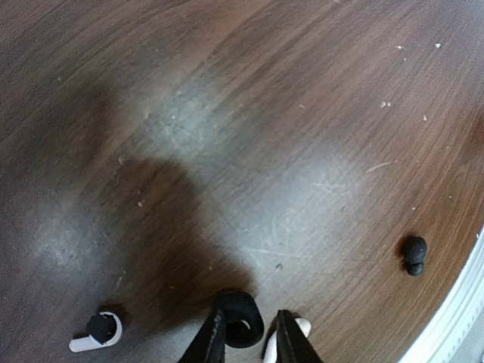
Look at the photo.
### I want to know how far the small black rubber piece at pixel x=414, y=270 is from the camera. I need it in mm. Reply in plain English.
In this image, the depth of the small black rubber piece at pixel x=414, y=270 is roughly 134 mm.

